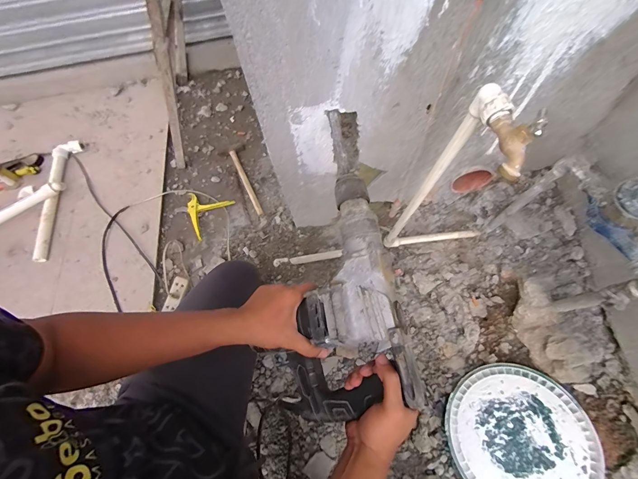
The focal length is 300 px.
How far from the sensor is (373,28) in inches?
15.97

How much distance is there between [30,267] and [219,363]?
80.9cm

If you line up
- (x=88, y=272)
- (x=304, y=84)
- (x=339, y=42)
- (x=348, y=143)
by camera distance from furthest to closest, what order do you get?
1. (x=88, y=272)
2. (x=348, y=143)
3. (x=304, y=84)
4. (x=339, y=42)

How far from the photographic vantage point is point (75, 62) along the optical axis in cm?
121.6

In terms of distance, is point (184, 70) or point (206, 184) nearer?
point (206, 184)

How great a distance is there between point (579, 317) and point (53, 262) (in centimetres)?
145.7

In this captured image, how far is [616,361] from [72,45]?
197.7 centimetres

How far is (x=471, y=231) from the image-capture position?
855 mm

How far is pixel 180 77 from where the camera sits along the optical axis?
1232 mm

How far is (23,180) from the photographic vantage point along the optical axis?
1.087 m

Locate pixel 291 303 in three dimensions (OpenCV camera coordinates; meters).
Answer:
(-0.040, 0.093, 0.429)

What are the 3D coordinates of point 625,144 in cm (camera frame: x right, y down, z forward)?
(61.0, -18.8, 59.0)

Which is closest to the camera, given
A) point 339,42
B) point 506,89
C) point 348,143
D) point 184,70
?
point 339,42

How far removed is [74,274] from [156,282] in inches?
10.55

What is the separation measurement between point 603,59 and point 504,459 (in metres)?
0.797

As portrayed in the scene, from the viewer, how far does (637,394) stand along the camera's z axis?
23.87 inches

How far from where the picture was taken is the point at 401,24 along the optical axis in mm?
404

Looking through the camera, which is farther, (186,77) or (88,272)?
(186,77)

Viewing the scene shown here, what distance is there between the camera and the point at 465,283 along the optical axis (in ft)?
2.665

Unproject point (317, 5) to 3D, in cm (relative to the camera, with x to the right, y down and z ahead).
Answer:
(-0.1, -29.5, 37.4)

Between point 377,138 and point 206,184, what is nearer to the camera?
point 377,138

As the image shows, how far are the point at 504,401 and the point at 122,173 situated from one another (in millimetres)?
1344

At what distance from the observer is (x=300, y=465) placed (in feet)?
2.261
